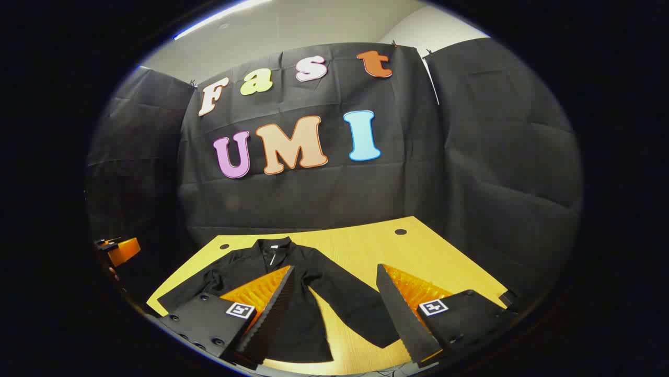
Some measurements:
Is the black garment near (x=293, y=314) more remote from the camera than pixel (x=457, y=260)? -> no
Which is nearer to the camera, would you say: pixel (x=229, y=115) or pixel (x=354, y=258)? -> pixel (x=354, y=258)
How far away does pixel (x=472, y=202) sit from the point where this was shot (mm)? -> 694 mm
